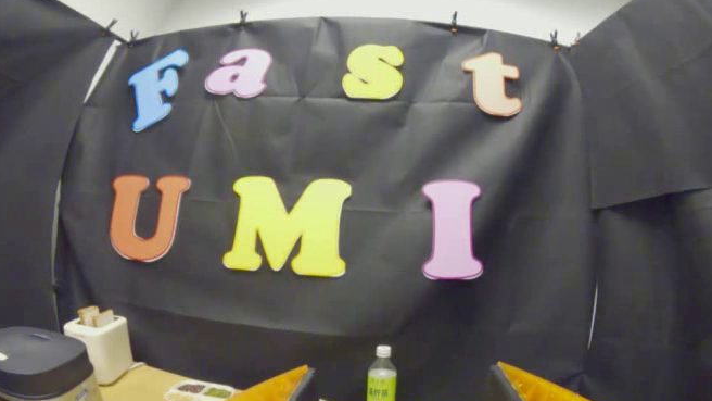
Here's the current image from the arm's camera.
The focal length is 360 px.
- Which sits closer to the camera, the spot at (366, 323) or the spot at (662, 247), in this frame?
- The spot at (662, 247)
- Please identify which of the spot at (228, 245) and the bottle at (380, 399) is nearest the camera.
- The bottle at (380, 399)
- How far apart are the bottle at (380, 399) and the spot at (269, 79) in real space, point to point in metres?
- 1.117 m
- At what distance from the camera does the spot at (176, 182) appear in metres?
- 1.029 m
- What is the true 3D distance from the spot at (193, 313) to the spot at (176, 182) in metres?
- 0.465 m
